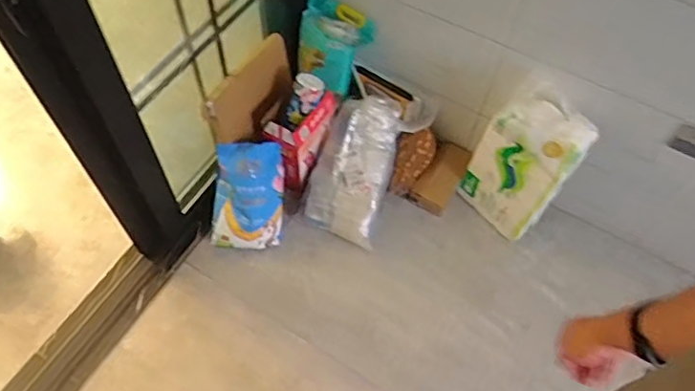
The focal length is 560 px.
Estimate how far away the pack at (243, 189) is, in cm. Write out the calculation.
Edges: (251, 142), (245, 249)
True size ≈ 32.8 cm
Apparent size = sqrt((251 - 245)^2 + (249 - 142)^2) = 107 px
Depth = focal length * true size / apparent size = 560 * 32.8 / 107 = 171.7 cm
